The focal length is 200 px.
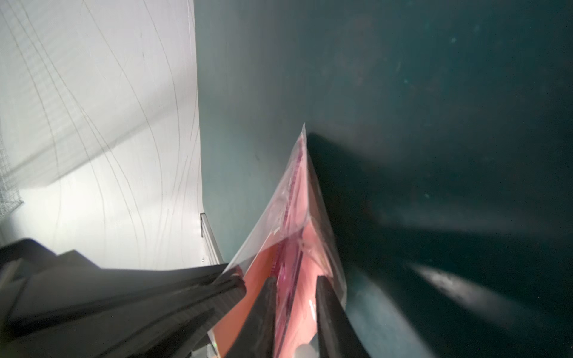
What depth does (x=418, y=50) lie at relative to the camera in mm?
75

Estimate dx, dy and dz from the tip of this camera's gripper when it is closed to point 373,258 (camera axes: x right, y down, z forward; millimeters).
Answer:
(41, -13, 3)

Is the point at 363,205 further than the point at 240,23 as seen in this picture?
No

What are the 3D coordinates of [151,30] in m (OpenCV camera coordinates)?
(-0.315, -0.308, 0.457)

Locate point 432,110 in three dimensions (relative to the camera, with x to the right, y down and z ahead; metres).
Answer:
(0.052, -0.022, 0.072)

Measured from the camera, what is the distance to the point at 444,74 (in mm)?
69

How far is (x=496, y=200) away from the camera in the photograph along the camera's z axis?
0.197 ft

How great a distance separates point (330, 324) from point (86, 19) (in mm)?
640

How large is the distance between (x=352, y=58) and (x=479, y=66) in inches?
2.08

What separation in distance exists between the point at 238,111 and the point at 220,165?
13.1 cm

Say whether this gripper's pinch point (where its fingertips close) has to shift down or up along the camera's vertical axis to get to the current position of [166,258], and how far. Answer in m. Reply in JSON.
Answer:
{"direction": "down", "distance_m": 0.200}

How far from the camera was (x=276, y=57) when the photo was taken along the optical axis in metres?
0.162

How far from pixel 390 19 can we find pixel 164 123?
58.0 centimetres

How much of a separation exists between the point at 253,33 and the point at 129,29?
434 mm

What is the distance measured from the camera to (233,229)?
32.1 centimetres

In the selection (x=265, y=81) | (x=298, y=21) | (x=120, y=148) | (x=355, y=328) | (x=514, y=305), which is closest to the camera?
(x=514, y=305)

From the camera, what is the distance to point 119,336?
0.076 m

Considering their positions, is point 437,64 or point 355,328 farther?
point 355,328

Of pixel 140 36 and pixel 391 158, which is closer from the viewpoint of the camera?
pixel 391 158

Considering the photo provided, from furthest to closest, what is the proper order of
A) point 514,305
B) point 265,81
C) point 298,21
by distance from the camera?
point 265,81 → point 298,21 → point 514,305

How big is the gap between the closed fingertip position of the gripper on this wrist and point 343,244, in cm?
3.9

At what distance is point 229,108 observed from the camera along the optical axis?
0.284 m

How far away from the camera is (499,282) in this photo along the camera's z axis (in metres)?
0.061

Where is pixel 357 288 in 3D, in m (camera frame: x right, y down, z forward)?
(0.037, 0.057, 0.108)

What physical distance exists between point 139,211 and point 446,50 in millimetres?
702

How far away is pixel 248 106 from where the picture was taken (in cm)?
22.0

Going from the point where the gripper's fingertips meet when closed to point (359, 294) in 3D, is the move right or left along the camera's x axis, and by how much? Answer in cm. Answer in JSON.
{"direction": "right", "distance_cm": 3.7}
